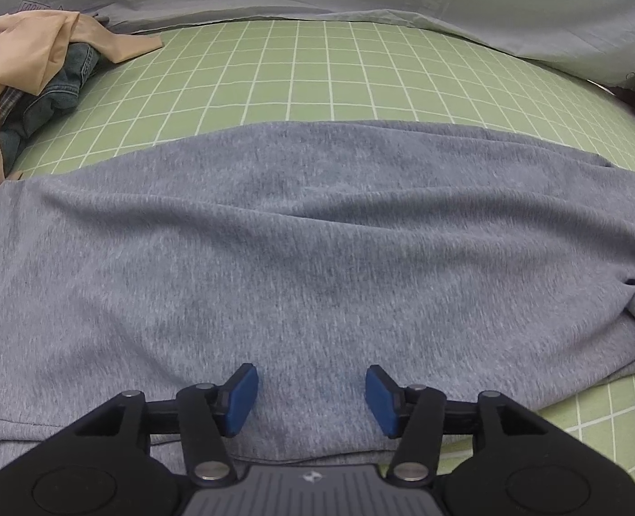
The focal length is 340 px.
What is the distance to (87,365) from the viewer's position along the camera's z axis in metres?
0.152

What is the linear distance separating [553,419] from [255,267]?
19.7 cm

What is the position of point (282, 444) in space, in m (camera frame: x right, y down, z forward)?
(-0.016, 0.085, 0.138)

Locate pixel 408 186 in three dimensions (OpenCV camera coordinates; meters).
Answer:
(0.059, -0.048, 0.213)

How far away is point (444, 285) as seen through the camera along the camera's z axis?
6.89 inches

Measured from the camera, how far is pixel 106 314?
162 mm

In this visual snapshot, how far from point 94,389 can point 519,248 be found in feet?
0.871

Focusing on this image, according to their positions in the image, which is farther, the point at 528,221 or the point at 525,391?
the point at 528,221

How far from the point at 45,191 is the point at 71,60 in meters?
0.209

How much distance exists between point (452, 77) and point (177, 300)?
1.233ft

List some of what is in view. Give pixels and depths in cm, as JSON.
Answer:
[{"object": "grey garment", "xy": [303, 254], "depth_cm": 17.6}, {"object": "green grid mat", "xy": [312, 74], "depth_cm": 31.8}]

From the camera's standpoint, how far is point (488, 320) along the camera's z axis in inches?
6.60

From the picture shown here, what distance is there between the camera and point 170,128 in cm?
26.7

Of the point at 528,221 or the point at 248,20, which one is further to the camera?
the point at 248,20

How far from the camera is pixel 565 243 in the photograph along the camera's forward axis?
19.5 centimetres

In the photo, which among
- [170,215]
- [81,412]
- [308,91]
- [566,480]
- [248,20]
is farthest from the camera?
[248,20]

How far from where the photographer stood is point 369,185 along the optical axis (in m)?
0.211

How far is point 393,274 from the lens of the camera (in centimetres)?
17.6
